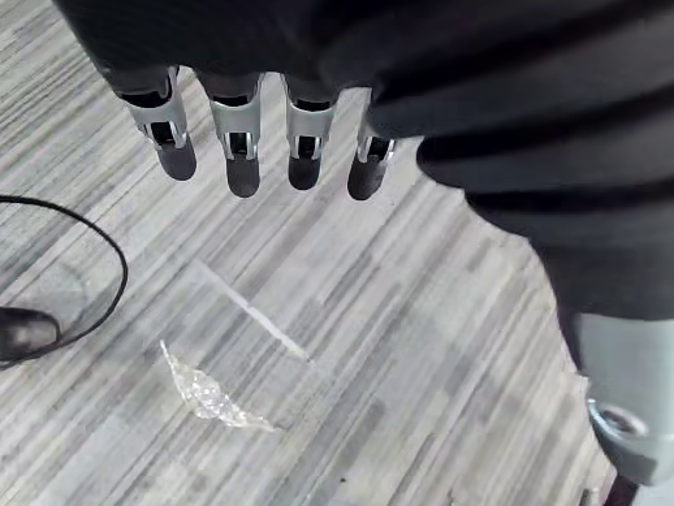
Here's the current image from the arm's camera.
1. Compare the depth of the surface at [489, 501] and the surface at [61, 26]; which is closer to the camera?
surface at [61, 26]
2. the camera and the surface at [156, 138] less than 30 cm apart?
yes
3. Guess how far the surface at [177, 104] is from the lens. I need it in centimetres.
13.7
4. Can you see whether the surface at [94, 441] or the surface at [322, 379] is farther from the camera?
surface at [322, 379]
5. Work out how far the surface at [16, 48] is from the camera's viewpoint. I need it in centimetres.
53.5
